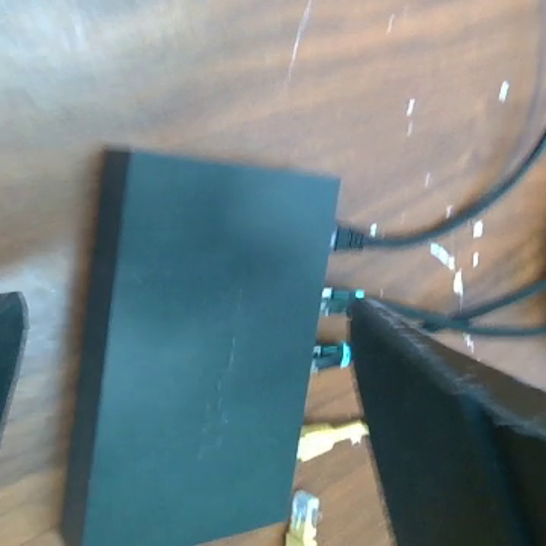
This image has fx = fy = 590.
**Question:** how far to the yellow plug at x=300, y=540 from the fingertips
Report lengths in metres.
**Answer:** About 0.213 metres.

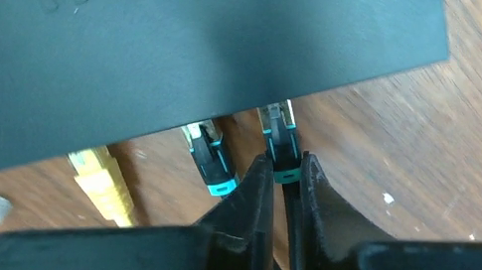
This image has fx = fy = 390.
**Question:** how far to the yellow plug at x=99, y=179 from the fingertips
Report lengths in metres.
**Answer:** About 0.070 metres.

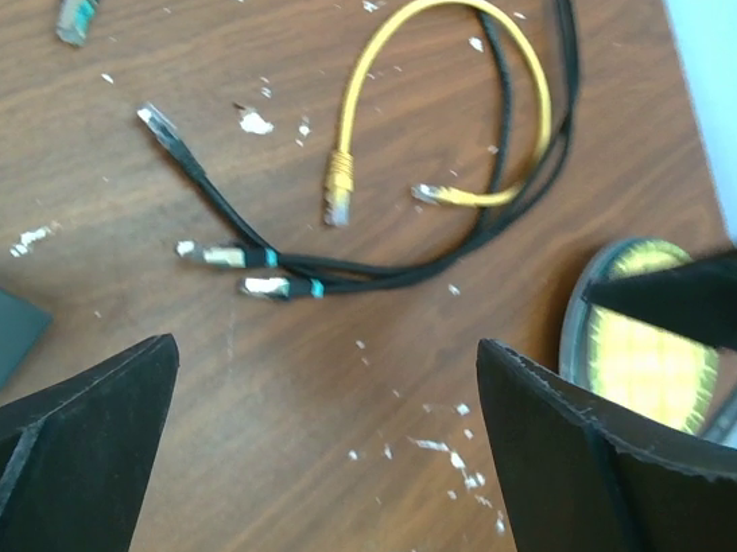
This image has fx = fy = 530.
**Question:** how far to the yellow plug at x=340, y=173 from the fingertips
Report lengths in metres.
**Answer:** About 0.178 metres.

